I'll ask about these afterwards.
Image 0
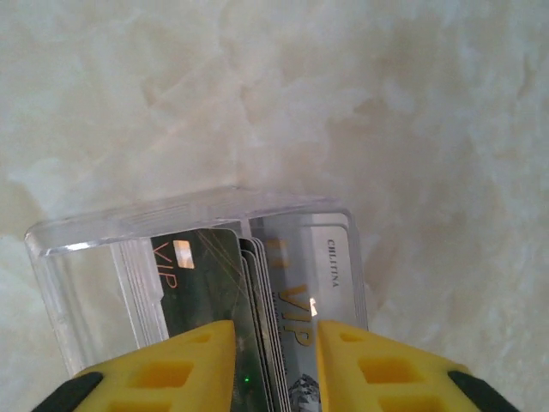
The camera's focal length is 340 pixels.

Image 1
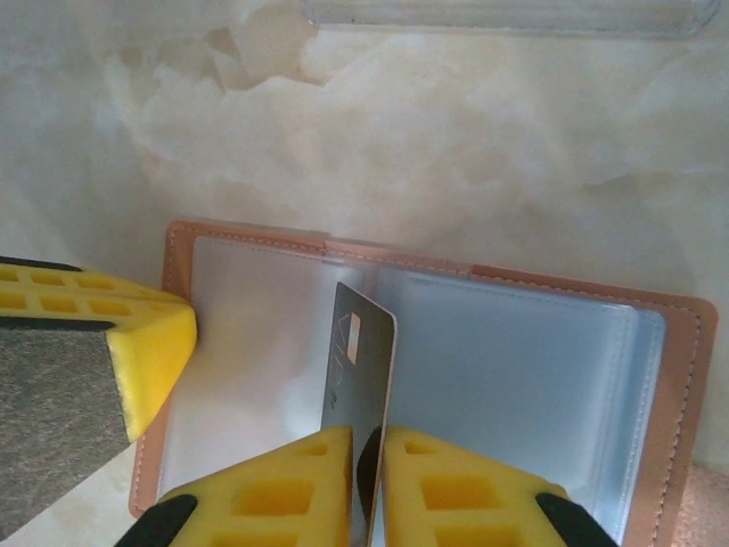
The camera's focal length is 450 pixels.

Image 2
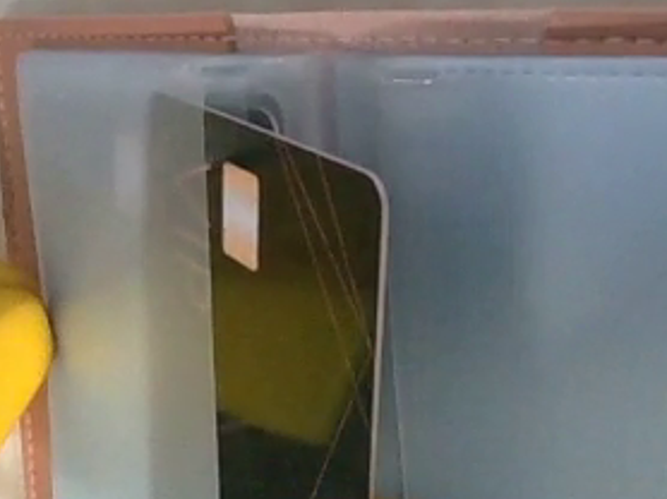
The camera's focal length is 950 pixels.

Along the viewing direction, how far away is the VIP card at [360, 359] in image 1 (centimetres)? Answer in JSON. {"estimate_cm": 10}
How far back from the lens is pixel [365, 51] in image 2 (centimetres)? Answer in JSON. {"estimate_cm": 12}
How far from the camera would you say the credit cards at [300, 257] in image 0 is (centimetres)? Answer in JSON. {"estimate_cm": 12}
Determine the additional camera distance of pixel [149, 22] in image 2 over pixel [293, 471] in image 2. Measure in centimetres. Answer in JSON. {"estimate_cm": 2}
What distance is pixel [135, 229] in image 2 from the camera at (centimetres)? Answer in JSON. {"estimate_cm": 14}
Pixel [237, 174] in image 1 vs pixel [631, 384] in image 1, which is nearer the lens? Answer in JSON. {"estimate": "pixel [631, 384] in image 1"}
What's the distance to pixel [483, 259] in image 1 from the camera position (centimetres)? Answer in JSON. {"estimate_cm": 12}
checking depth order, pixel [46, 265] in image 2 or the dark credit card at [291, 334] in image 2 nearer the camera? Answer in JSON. {"estimate": "dark credit card at [291, 334] in image 2"}
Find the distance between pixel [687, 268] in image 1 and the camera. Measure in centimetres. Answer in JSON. {"estimate_cm": 11}
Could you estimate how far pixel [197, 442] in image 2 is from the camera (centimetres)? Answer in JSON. {"estimate_cm": 14}
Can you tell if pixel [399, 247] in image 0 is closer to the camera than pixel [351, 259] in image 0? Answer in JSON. {"estimate": false}
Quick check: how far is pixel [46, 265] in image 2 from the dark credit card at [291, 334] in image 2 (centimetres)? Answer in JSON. {"estimate_cm": 6}
